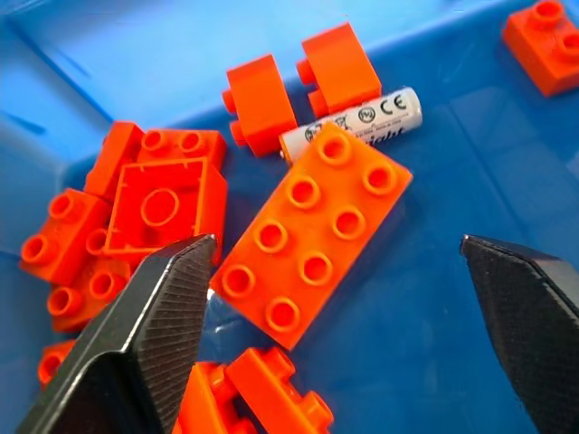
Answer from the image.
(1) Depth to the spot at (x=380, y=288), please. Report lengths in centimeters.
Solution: 11.7 cm, roughly.
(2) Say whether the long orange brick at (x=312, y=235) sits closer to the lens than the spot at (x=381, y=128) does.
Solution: Yes
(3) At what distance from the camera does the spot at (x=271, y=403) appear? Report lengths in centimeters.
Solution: Its depth is about 9.7 cm.
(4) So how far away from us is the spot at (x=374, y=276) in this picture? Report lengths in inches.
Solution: The spot at (x=374, y=276) sits about 4.7 in away.
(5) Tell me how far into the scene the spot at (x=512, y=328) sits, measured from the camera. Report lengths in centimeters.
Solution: It's about 7.7 cm away.
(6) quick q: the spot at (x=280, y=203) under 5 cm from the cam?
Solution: No
